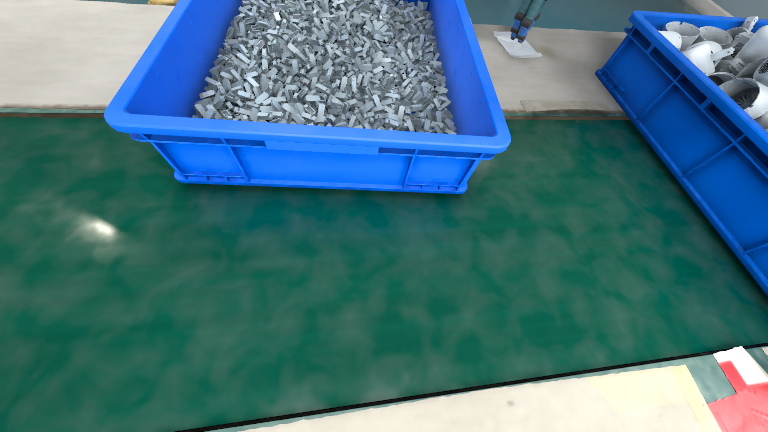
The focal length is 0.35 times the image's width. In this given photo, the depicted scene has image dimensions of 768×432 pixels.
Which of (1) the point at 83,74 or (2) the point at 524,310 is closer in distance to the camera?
(2) the point at 524,310

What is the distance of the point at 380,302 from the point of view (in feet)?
1.063

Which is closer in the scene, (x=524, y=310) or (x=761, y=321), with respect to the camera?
(x=524, y=310)

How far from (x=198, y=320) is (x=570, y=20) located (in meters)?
3.246

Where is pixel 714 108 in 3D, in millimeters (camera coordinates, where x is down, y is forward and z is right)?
(-156, 418, 481)

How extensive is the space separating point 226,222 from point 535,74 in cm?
62.1

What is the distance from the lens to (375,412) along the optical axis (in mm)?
266

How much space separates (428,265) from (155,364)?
294 millimetres

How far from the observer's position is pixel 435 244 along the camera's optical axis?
36.9cm

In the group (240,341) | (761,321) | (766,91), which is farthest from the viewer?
(766,91)

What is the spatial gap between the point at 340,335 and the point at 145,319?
0.644 feet

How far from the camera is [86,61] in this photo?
45.6 centimetres

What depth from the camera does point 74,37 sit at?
481mm

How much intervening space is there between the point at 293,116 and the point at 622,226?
494 mm

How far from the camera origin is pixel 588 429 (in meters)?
0.278

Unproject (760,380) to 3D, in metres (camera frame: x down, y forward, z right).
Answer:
(0.183, 0.320, 0.420)

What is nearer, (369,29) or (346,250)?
(346,250)

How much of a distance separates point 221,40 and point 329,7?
0.221 metres

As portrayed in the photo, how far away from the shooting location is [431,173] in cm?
36.8

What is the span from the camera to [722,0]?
2.648m

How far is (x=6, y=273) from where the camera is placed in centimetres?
29.7

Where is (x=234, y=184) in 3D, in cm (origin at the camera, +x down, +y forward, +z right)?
(-4.0, 36.9, -19.2)

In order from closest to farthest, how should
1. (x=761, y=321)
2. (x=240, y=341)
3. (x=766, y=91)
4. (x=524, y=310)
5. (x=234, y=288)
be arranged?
(x=240, y=341) < (x=234, y=288) < (x=524, y=310) < (x=761, y=321) < (x=766, y=91)
